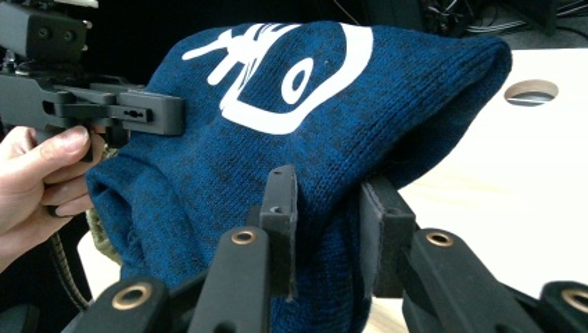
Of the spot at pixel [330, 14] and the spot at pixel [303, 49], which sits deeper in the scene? The spot at pixel [330, 14].
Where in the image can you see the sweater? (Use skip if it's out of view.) [305, 139]
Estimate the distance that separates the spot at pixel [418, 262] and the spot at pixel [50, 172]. Roughly 238 mm.
